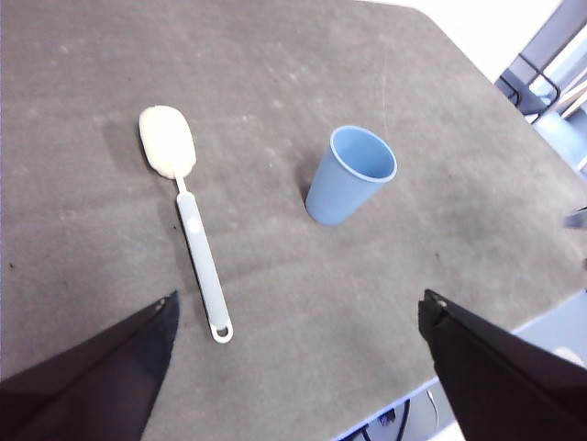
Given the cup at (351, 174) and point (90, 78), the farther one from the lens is point (90, 78).
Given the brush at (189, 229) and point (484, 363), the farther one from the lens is the brush at (189, 229).
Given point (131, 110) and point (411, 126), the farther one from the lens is point (411, 126).
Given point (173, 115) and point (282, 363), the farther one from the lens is point (173, 115).
